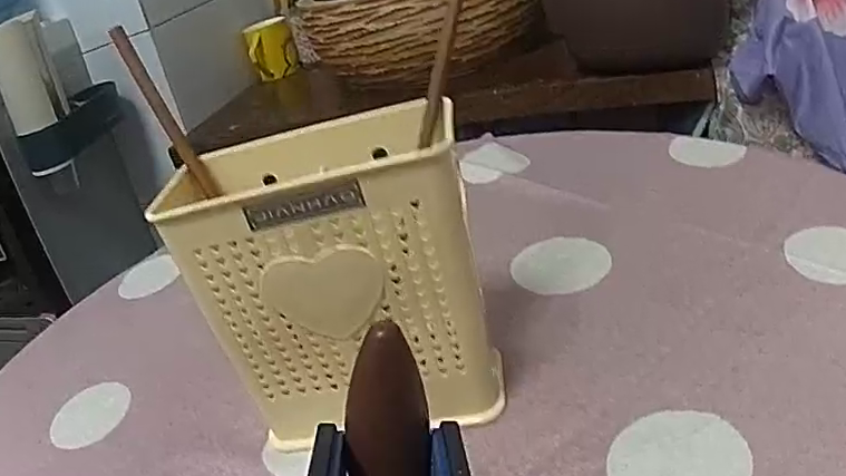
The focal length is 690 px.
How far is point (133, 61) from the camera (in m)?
0.34
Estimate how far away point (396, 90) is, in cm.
92.1
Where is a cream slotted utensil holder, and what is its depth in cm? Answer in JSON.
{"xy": [332, 226], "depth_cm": 29.3}
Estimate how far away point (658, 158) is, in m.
0.55
